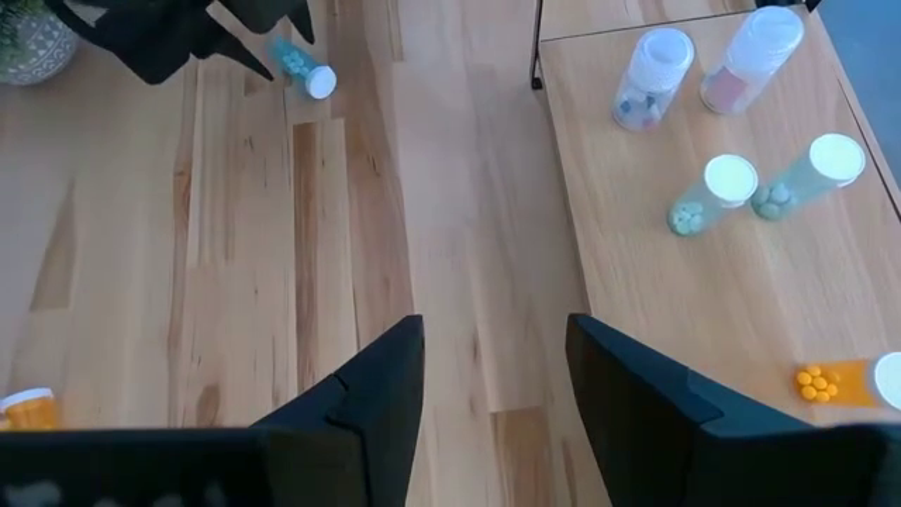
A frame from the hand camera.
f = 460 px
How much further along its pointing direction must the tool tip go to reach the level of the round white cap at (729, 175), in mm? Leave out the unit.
135
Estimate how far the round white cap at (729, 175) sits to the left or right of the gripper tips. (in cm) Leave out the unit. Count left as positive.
-12.7
